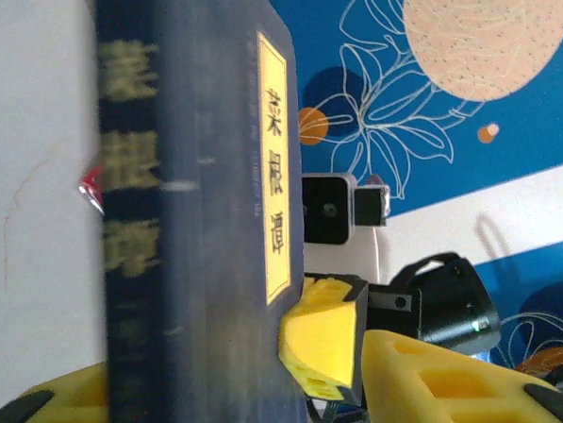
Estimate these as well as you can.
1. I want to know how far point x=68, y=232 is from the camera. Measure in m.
I'd estimate 0.384 metres.
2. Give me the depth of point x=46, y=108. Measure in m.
Depth: 0.410 metres.
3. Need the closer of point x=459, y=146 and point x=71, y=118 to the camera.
Point x=71, y=118 is closer.
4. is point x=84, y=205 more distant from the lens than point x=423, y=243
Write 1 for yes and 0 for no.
0
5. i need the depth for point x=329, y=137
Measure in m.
Somewhere near 0.616 metres.
